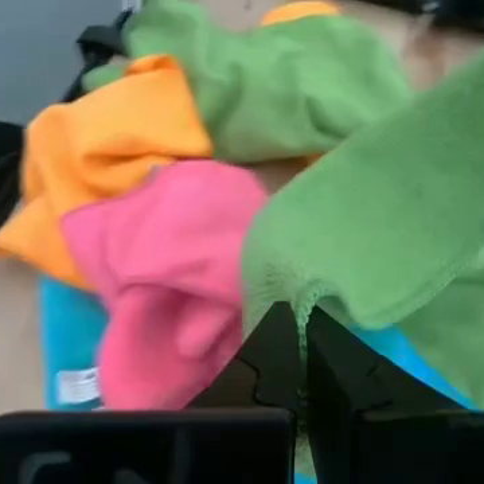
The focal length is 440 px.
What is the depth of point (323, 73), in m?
0.372
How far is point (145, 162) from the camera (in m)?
0.342
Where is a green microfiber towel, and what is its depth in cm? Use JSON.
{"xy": [297, 79], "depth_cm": 36.2}
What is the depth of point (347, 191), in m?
0.160
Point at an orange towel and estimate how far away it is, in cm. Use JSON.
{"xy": [118, 133], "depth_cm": 33.8}
